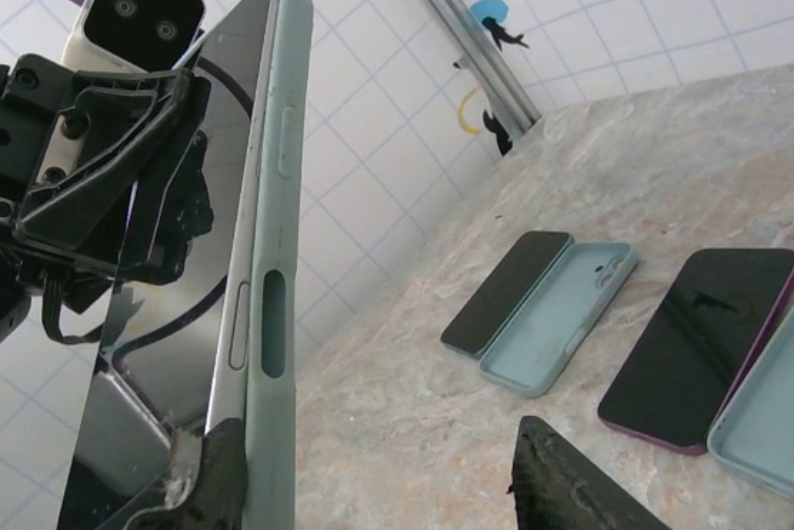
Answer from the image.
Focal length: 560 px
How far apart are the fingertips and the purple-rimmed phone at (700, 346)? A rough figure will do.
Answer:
0.31 metres
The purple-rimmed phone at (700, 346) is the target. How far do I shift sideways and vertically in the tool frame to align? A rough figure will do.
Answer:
right: 0.19 metres, down: 0.13 metres
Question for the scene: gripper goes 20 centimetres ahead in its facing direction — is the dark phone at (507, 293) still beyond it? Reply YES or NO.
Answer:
YES
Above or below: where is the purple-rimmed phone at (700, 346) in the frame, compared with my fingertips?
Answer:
above
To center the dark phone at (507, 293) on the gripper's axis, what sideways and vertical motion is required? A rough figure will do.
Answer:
right: 0.12 metres, down: 0.19 metres
